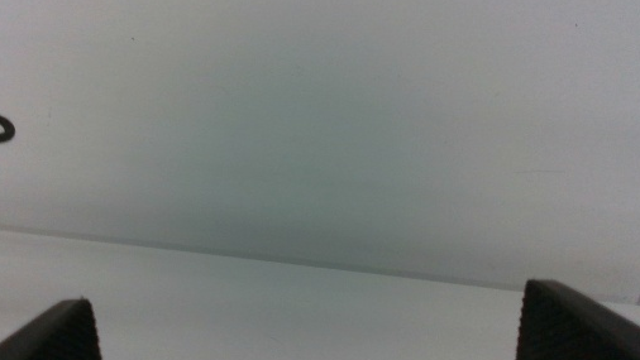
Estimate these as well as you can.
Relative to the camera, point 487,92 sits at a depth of 609 mm.
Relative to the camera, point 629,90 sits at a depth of 617 mm.
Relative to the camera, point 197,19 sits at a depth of 566 mm.
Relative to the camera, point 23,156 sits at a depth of 600 mm.
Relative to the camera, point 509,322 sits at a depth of 582 mm.
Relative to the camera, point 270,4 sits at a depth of 565 mm.
